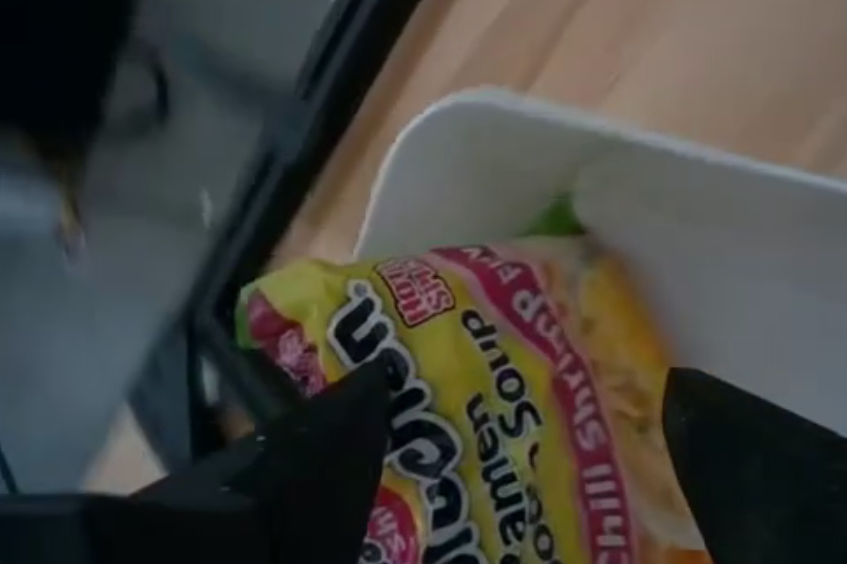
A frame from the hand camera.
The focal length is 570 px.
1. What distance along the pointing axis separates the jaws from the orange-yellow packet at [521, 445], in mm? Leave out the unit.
11
